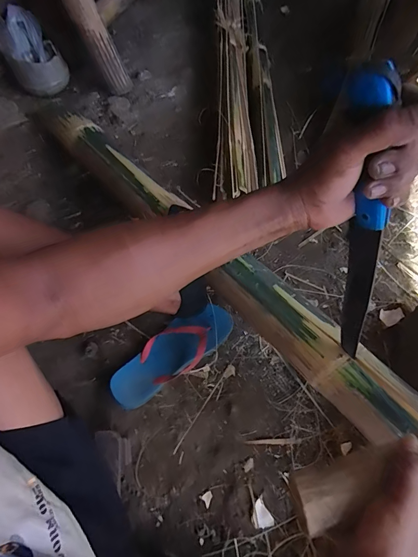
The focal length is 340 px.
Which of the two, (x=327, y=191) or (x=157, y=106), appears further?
(x=157, y=106)

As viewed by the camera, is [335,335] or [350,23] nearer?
[335,335]

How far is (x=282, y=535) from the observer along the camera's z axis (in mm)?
575

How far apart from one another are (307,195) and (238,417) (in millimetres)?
501

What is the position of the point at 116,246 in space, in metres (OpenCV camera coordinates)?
(-0.079, -0.028, 0.290)

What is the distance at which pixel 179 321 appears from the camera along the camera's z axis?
0.727 metres

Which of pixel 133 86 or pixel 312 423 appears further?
pixel 133 86

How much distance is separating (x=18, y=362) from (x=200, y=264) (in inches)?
8.66

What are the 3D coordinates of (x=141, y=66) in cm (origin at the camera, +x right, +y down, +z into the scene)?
(-22.6, -70.8, 114.1)

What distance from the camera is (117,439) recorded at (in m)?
0.541

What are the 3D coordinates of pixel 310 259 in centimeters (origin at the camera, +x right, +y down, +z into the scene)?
(23.7, -4.4, 79.9)

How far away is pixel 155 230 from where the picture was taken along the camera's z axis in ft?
0.970

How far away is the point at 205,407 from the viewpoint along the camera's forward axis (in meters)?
0.666

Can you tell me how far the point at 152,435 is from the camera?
0.656m

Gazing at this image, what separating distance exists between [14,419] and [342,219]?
37.8 centimetres

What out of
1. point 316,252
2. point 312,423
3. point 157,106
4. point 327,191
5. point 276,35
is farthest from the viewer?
point 276,35

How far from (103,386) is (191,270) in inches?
19.18

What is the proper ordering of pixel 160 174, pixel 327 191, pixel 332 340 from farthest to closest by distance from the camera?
pixel 160 174 → pixel 332 340 → pixel 327 191

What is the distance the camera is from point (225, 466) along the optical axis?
0.620 meters

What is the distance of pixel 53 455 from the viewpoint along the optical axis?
0.374 metres

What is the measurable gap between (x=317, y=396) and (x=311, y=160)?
508 mm

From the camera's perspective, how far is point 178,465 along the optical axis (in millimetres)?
628

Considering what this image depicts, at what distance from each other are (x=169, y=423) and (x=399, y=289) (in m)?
0.568
